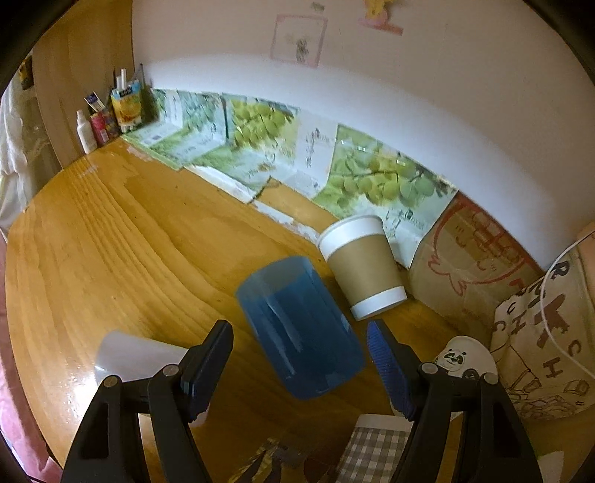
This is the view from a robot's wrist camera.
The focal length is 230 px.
Q1. with the translucent blue cup @ (308, 341) as reference, is the brown paper cup @ (354, 245) up or down in the image
A1. up

Q2. Do you think the brown paper cup @ (354, 245) is too wide for the gripper fingers if they open to 3in?
A2. no

Q3. is the translucent blue cup @ (308, 341) narrow enough for a gripper opening of 1in?
A3. no

